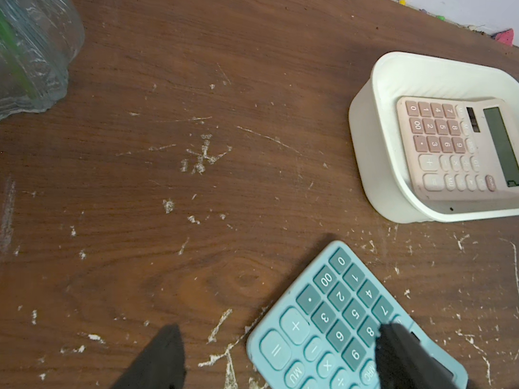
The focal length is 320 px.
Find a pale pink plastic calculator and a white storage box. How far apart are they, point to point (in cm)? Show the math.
Pale pink plastic calculator: at (468, 162), depth ≈ 36.0 cm
White storage box: at (404, 75), depth ≈ 35.0 cm
Gap across the image ≈ 11.7 cm
Depth gap = 36.0 − 35.0 = 1.0 cm
Distance = √(gap across the image² + depth gap²) = √(11.7² + 1.0²) = 11.7 cm
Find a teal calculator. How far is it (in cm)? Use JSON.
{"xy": [310, 346], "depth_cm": 23.8}
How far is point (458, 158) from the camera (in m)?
0.357
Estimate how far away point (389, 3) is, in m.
0.466
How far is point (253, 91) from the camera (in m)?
0.325
